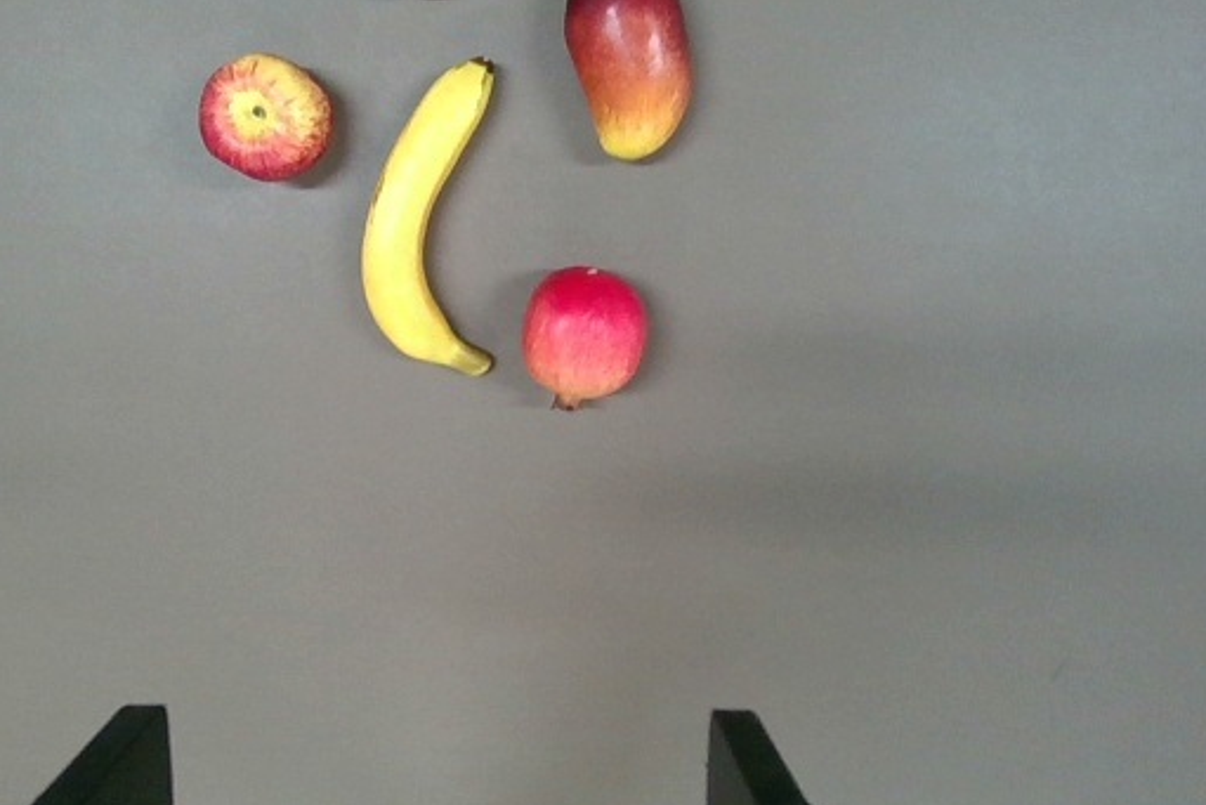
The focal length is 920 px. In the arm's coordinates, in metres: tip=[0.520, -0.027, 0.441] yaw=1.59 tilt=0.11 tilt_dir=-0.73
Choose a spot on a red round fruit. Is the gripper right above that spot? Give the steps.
Red round fruit: at (586, 317)
Spot straight below the gripper: (531, 391)
Error right in the picture ≈ 0.035 m
Error up in the picture ≈ 0.052 m
Picture right, in the arm's axes = (cos(yaw), sin(yaw)) = (cos(1.59), sin(1.59)) = (-0.019, 1.000)
Picture up, in the arm's axes = (-sin(yaw), cos(yaw)) = (-1.000, -0.019)
Move = error right × picture right + error up × picture up = 0.035 × (-0.019, 1.000) + 0.052 × (-1.000, -0.019) = (-0.053, 0.034) m
Goal = tip + move = (0.520, -0.027) + (-0.053, 0.034) = (0.467, 0.007) m
Distance to move = √((-0.053)² + 0.034²) = 0.063 m
Lined up (within 0.02 m)? 0.063 ≥ 0.02, so no
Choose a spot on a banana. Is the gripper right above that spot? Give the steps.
Banana: at (433, 140)
Spot straight below the gripper: (531, 391)
Error right in the picture ≈ -0.054 m
Error up in the picture ≈ 0.157 m
Picture right, in the arm's axes = (cos(yaw), sin(yaw)) = (cos(1.59), sin(1.59)) = (-0.019, 1.000)
Picture up, in the arm's axes = (-sin(yaw), cos(yaw)) = (-1.000, -0.019)
Move = error right × picture right + error up × picture up = -0.054 × (-0.019, 1.000) + 0.157 × (-1.000, -0.019) = (-0.156, -0.057) m
Goal = tip + move = (0.520, -0.027) + (-0.156, -0.057) = (0.364, -0.084) m
Distance to move = √((-0.156)² + (-0.057)²) = 0.166 m
Lined up (within 0.02 m)? 0.166 ≥ 0.02, so no
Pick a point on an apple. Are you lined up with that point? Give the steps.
Apple: at (265, 112)
Spot straight below the gripper: (531, 391)
Error right in the picture ≈ -0.146 m
Error up in the picture ≈ 0.173 m
Picture right, in the arm's axes = (cos(yaw), sin(yaw)) = (cos(1.59), sin(1.59)) = (-0.019, 1.000)
Picture up, in the arm's axes = (-sin(yaw), cos(yaw)) = (-1.000, -0.019)
Move = error right × picture right + error up × picture up = -0.146 × (-0.019, 1.000) + 0.173 × (-1.000, -0.019) = (-0.170, -0.149) m
Goal = tip + move = (0.520, -0.027) + (-0.170, -0.149) = (0.350, -0.176) m
Distance to move = √((-0.170)² + (-0.149)²) = 0.226 m
Lined up (within 0.02 m)? 0.226 ≥ 0.02, so no
